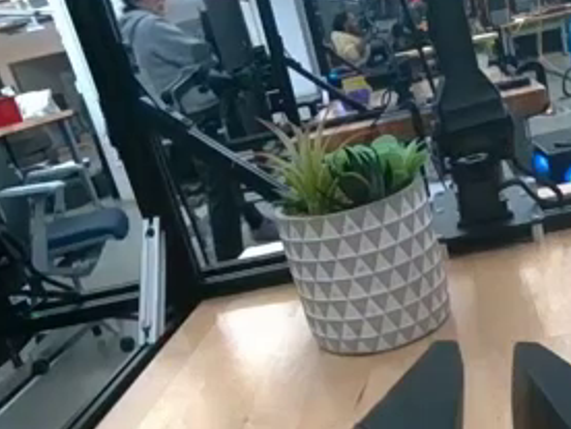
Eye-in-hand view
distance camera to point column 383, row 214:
0.536 metres
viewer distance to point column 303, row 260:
0.565 metres
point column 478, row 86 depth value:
0.689 metres
